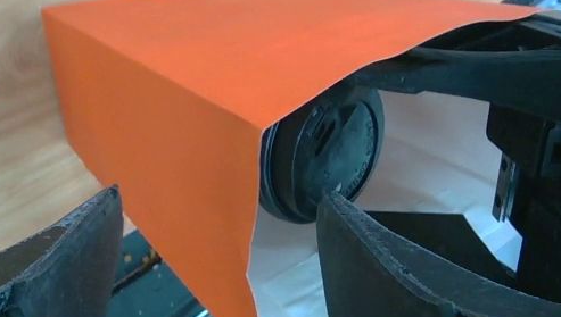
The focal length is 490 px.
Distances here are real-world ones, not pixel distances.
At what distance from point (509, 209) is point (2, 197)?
33.7 centimetres

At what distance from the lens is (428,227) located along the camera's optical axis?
0.262 m

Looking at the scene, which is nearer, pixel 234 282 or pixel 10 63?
pixel 234 282

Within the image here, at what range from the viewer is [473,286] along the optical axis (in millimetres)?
84

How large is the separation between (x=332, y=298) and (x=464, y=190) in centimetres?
19.6

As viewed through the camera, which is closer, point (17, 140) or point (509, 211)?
point (509, 211)

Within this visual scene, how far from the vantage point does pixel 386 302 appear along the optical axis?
0.298 ft

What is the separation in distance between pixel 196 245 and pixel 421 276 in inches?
5.33

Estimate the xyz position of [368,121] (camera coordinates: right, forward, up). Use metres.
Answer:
(0.045, 0.265, 0.020)

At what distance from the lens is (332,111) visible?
239 millimetres

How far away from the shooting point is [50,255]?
0.283ft

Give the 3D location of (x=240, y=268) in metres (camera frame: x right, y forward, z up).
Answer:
(-0.015, 0.179, -0.040)

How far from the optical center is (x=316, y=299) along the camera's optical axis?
24.6 cm

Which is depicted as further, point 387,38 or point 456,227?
point 456,227

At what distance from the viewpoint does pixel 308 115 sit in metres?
0.225

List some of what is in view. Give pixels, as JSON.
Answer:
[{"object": "orange paper bag", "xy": [188, 86]}]

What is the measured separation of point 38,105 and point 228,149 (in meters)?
0.274

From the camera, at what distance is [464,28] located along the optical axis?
22.9cm
